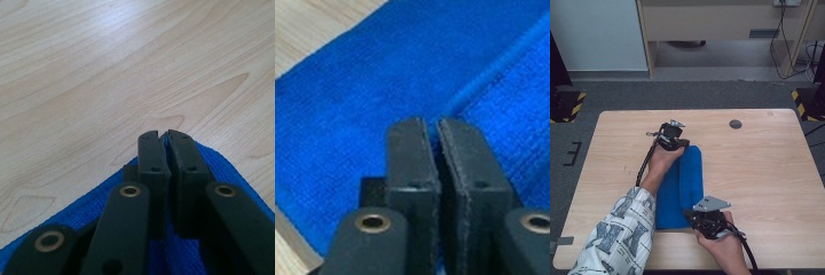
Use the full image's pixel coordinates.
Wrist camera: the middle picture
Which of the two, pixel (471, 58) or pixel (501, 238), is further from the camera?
pixel (471, 58)
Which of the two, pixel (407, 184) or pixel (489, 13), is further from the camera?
pixel (489, 13)
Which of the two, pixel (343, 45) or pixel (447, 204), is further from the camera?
pixel (343, 45)
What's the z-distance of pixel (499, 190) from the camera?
roughly 3.0 in
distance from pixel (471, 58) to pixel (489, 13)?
roughly 1.2 in
